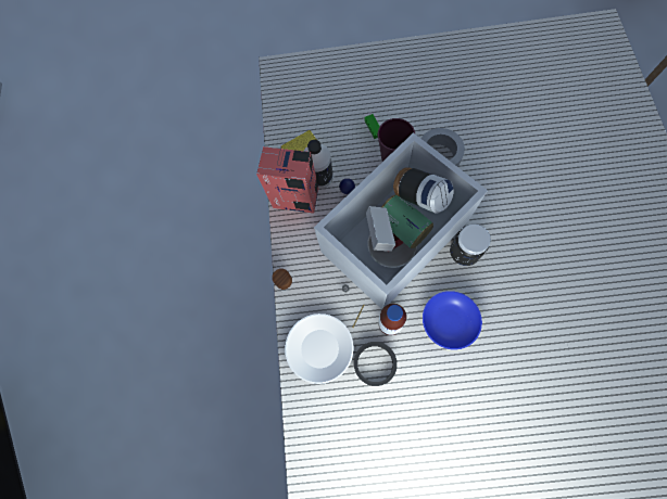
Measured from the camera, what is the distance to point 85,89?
2.197 m

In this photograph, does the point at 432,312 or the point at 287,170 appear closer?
the point at 287,170

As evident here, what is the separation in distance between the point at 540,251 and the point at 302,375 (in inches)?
24.15

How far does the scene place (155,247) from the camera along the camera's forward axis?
1.905m

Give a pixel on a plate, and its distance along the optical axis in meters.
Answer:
[318, 348], 0.969 meters

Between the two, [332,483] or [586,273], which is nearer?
[332,483]

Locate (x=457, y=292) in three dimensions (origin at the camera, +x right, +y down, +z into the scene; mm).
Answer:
(275, 95, 961)

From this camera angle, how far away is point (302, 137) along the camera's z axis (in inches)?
43.34

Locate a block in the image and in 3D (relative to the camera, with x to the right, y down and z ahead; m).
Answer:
(380, 229), at (0.098, -0.042, 0.899)

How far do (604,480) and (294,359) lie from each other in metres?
0.661

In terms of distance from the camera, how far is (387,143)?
1097 millimetres

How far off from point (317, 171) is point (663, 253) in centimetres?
80.8

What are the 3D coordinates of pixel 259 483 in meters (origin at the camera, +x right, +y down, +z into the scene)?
(-0.272, 0.856, 1.593)

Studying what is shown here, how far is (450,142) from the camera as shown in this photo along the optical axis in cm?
108.1

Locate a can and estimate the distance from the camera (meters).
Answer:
[407, 221], 0.937 meters

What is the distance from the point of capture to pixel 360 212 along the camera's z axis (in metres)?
0.999

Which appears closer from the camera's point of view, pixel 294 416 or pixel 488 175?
pixel 294 416

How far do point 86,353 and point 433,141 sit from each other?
5.251 feet

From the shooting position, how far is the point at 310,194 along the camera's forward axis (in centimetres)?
98.4

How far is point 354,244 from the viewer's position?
3.412 ft
